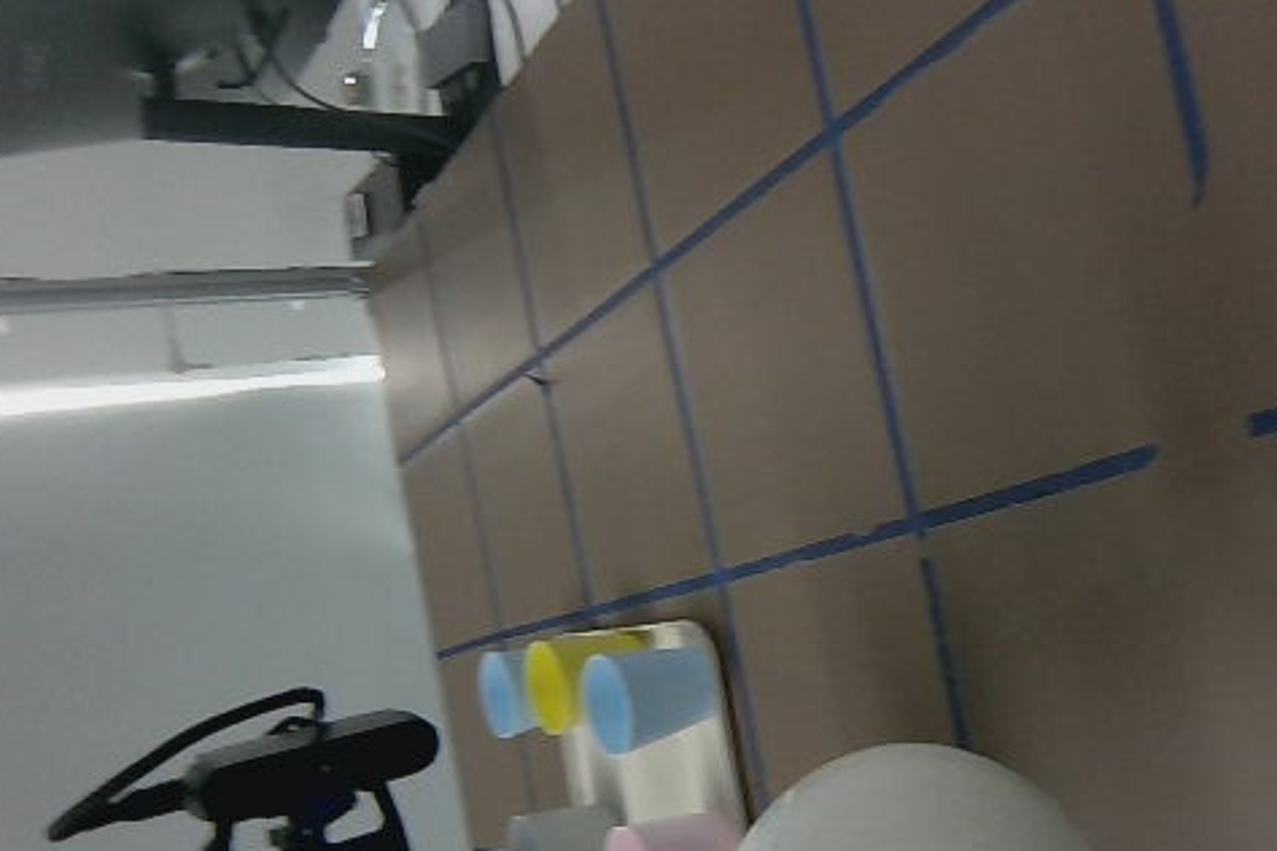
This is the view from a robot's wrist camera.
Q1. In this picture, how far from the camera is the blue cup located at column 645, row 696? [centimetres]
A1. about 90.5 cm

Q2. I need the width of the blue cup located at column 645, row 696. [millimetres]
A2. about 65 mm

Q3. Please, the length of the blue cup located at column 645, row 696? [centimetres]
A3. about 9.9 cm

